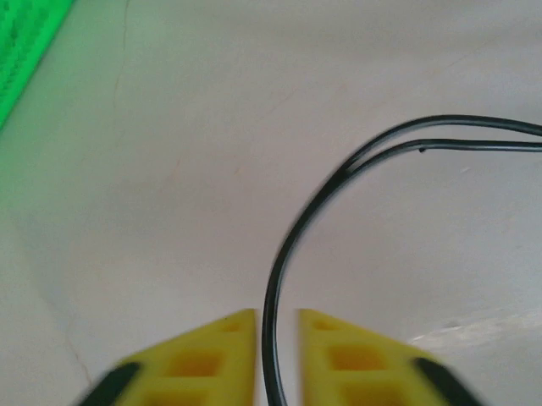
| left/right shift for the green basket @ (29, 21) | Left: 155 mm. |
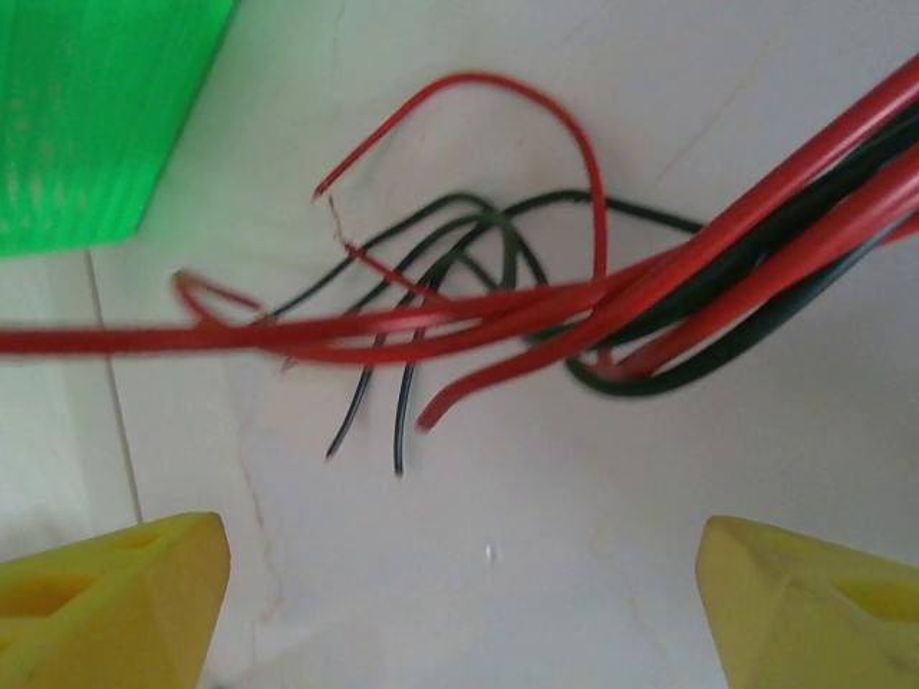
| left/right shift for the green basket @ (101, 75) | Left: 163 mm. |
